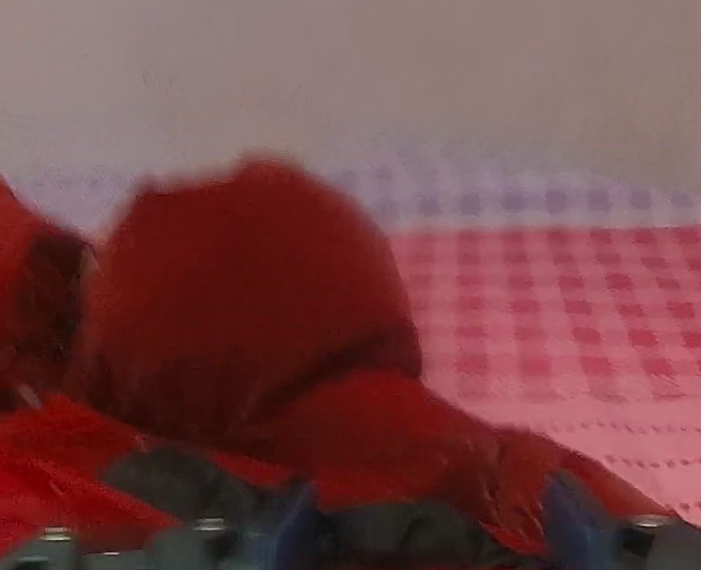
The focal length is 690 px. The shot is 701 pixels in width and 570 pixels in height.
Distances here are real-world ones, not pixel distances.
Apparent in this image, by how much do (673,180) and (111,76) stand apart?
1.278 ft

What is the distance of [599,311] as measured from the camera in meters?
0.31

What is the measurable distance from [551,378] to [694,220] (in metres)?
0.18

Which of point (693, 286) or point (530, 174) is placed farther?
point (530, 174)

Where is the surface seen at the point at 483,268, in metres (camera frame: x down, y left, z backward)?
(-0.009, -0.068, -0.357)

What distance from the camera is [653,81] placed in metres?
0.36

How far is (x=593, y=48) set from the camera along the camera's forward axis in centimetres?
36.5

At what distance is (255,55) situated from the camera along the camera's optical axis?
43.6cm

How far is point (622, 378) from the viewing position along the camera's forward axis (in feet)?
0.85

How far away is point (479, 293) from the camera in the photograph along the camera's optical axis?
0.33m

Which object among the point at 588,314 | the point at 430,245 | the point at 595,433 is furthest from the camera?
the point at 430,245

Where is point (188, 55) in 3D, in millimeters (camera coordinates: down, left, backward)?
(-156, 112, -451)

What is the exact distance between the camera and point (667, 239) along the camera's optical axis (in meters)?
0.36

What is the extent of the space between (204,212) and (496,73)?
0.25 metres

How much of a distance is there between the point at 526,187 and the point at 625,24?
0.12m

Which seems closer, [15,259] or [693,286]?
[15,259]

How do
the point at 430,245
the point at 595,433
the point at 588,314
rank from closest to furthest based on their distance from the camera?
the point at 595,433 < the point at 588,314 < the point at 430,245

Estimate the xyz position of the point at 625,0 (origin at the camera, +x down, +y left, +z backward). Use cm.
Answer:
(-16.2, -14.9, -34.6)

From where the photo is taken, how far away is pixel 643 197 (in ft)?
1.26

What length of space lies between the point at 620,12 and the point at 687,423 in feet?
0.78

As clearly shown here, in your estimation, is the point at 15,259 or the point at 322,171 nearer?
the point at 15,259

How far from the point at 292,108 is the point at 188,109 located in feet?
0.26

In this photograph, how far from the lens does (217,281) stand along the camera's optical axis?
7.85 inches
